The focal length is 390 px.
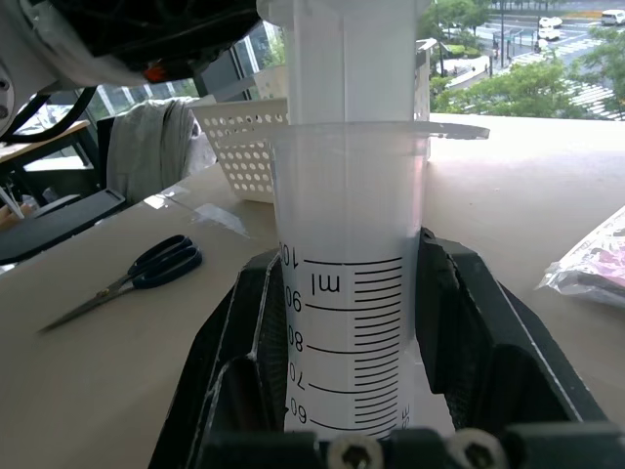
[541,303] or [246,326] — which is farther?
[541,303]

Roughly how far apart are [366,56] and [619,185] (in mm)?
356

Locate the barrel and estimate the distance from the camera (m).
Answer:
(347,225), 0.077 m

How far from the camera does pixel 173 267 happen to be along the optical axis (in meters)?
0.395

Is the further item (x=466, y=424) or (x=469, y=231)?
(x=469, y=231)

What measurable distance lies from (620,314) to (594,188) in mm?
152

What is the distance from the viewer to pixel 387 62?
7.5cm

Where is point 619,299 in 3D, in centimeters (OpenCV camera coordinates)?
(18.4, 3.9, 22.5)

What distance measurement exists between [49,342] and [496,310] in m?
0.381

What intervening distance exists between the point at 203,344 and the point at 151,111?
39.63 inches

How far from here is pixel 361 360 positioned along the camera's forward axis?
0.277ft

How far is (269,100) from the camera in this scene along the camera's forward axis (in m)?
0.357

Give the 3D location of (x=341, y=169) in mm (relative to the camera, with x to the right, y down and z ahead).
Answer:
(6, -13, 75)

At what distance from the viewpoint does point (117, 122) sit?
0.955 meters

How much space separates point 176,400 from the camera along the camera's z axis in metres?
0.058

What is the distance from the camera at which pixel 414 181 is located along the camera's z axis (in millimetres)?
80

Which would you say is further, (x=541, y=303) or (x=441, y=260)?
(x=541, y=303)

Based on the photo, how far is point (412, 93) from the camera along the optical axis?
0.264 feet
